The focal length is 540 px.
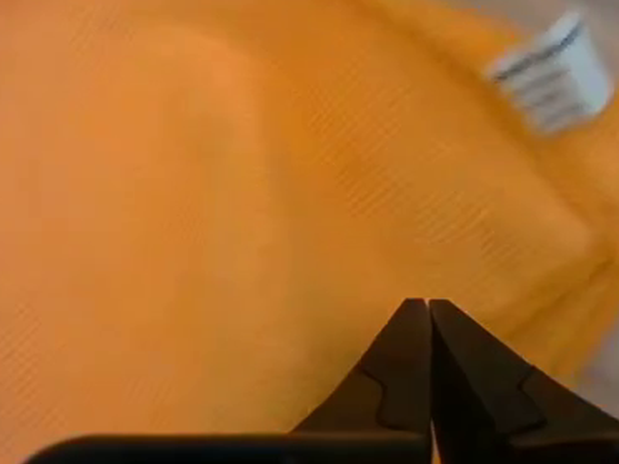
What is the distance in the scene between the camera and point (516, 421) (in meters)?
0.059

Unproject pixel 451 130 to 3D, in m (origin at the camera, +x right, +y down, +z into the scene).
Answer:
(0.034, -0.024, 0.124)

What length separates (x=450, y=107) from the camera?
0.125 meters

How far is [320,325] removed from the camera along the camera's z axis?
128mm

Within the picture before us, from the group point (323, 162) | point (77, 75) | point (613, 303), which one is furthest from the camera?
point (77, 75)

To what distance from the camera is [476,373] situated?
7.1cm

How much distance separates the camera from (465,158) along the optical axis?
0.401 feet

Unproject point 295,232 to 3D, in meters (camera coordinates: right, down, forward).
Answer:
(-0.003, 0.000, 0.133)

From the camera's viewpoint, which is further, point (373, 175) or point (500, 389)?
point (373, 175)

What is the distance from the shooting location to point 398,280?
124mm

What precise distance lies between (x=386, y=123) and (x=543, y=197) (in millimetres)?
41

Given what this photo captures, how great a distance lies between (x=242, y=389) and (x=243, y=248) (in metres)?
0.034

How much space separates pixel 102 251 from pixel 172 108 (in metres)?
0.042

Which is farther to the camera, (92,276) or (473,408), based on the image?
(92,276)

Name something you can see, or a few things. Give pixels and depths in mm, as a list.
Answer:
- small white label (551, 70): 112 mm

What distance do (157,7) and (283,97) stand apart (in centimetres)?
4.8

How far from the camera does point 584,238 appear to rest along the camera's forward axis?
111 millimetres

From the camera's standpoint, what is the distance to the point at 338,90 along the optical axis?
135 millimetres
